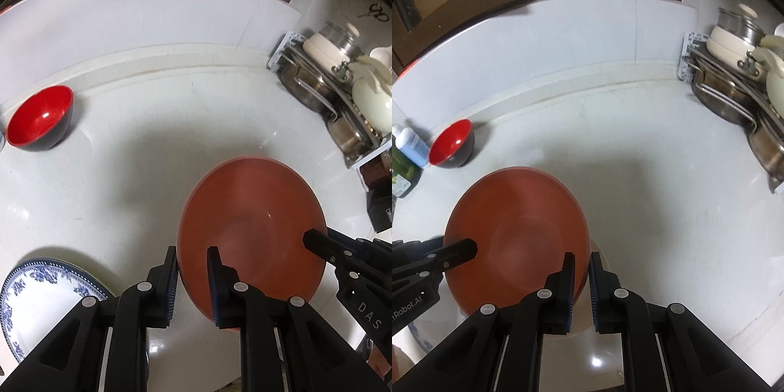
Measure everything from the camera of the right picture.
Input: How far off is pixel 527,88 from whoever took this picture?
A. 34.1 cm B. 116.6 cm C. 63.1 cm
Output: A
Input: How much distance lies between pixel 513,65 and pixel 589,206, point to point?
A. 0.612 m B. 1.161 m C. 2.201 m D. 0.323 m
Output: D
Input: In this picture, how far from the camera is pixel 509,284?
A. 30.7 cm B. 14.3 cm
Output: B
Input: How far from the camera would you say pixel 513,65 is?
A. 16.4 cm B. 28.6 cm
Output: B
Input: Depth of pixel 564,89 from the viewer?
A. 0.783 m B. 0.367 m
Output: B
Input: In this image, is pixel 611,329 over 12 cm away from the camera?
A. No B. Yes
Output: A
